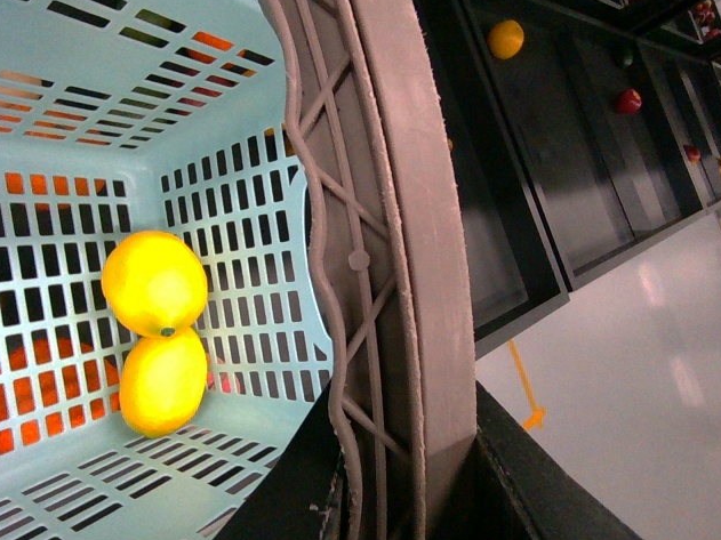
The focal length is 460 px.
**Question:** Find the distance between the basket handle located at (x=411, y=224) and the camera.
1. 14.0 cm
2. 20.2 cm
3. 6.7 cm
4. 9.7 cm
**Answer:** 3

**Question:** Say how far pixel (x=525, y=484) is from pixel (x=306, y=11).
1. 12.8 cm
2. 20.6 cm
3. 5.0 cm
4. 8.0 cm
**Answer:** 4

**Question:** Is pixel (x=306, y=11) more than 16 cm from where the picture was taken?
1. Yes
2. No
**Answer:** 2

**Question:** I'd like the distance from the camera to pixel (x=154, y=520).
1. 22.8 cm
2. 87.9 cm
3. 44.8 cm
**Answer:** 1

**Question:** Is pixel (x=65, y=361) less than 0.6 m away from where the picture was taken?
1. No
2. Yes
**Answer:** 2

